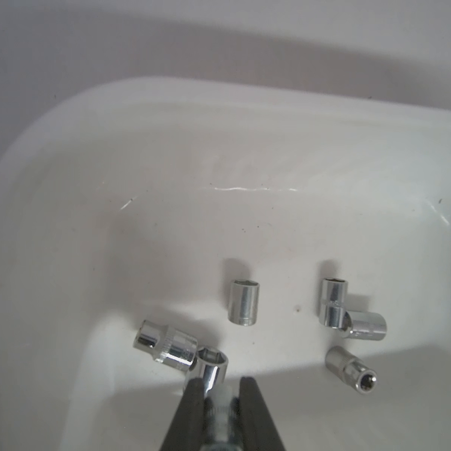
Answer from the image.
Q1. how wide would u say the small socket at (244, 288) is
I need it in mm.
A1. 16 millimetres

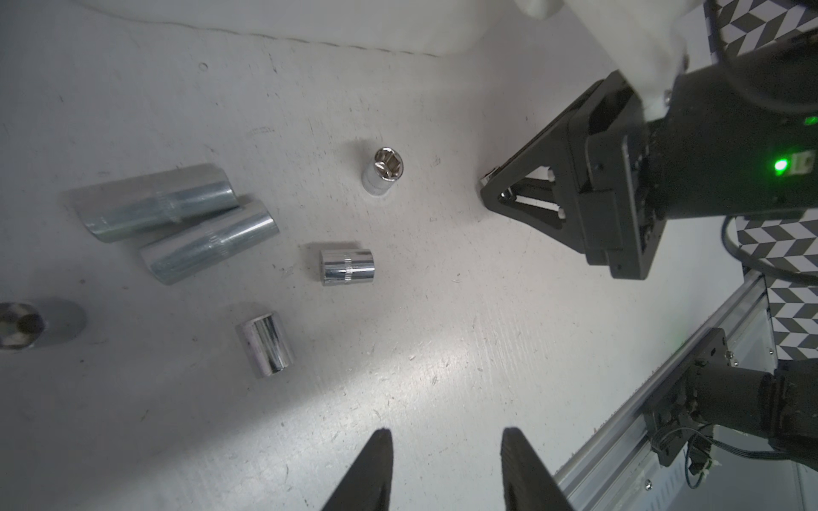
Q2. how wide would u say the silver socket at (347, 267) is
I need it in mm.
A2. 17 millimetres

